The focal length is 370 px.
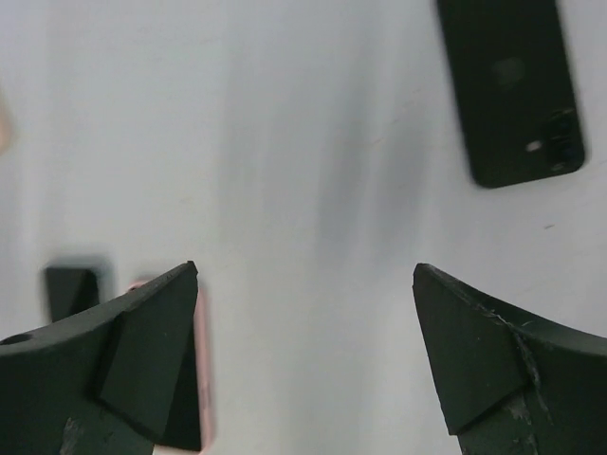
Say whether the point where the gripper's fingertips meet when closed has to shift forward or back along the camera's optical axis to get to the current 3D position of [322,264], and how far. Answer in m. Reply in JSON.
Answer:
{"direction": "forward", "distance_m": 0.133}

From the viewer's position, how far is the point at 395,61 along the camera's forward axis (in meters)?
0.26

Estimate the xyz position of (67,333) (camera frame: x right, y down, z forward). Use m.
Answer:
(-0.053, 0.023, 0.080)

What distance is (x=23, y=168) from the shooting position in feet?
1.16

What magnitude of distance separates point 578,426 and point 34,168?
16.94 inches

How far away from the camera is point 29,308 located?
0.36m

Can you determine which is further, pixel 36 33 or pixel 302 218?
pixel 36 33

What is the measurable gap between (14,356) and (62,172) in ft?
1.12

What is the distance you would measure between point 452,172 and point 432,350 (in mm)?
160

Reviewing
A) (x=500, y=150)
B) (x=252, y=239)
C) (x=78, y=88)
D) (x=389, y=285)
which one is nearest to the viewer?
(x=500, y=150)

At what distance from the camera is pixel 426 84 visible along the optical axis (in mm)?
255

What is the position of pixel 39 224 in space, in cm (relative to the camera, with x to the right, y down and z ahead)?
(-25.8, -0.5, 35.3)

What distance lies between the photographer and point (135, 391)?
0.10 metres

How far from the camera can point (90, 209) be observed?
1.102 ft

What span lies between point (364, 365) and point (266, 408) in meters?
0.09

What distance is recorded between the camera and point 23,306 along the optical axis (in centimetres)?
36.5

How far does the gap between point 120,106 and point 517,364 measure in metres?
0.35

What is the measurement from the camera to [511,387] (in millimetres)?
79

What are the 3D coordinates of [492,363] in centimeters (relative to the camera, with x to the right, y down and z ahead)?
(4.4, 3.1, 8.7)

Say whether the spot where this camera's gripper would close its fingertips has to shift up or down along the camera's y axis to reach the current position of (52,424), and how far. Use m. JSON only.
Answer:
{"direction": "down", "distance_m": 0.019}

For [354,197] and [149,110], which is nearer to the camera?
[354,197]

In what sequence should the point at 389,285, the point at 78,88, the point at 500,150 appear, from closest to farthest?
the point at 500,150, the point at 389,285, the point at 78,88

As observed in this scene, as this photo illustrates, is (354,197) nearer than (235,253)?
Yes

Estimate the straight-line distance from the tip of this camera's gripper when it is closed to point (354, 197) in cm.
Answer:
13.5

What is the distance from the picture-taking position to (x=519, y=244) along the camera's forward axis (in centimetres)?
24.6

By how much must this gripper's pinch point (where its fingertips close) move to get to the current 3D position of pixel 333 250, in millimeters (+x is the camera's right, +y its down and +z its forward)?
(20, -1, 130)

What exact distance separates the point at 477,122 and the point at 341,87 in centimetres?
9.7
